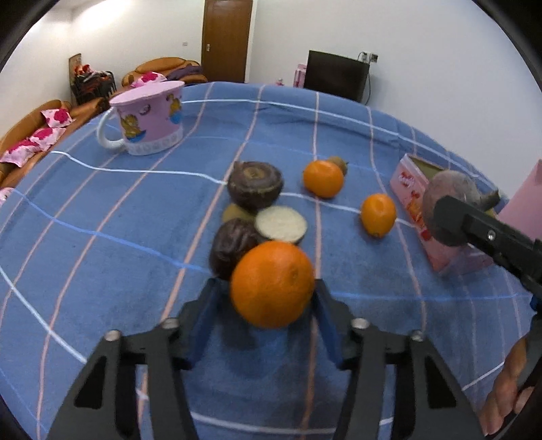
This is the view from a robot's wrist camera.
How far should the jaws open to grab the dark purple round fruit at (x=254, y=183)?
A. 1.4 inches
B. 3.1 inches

A. 1.4 inches

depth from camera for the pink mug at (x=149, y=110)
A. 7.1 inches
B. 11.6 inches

A. 7.1 inches

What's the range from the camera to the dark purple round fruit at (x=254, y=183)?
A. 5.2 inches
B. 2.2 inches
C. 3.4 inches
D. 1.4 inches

A. 5.2 inches

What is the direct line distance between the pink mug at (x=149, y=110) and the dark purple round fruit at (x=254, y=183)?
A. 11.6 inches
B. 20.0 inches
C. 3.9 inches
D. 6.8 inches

D. 6.8 inches

